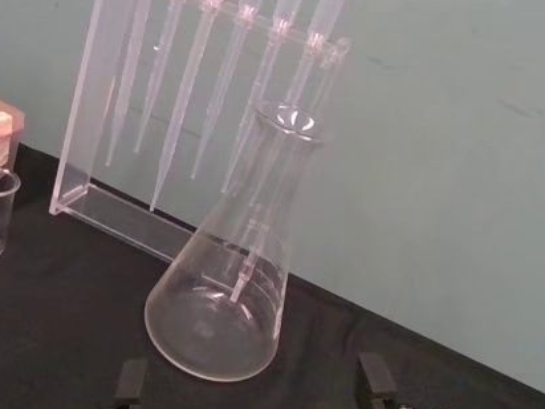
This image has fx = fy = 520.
For pixel 500,226 versus pixel 92,152, the deeper object is pixel 500,226.
The camera depth at pixel 24,201 is 37.7 cm.
From the viewpoint of this photo, pixel 61,190 is 37.3 cm away.
From where the picture was taken, pixel 394,167 is about 63.3 cm away.
Pixel 500,226 and pixel 399,278 sit about 13.3 cm from each other.
The z-distance from the camera to pixel 399,278 is 67.8 cm.
Pixel 24,201 and pixel 394,167 sit about 41.9 cm from each other.
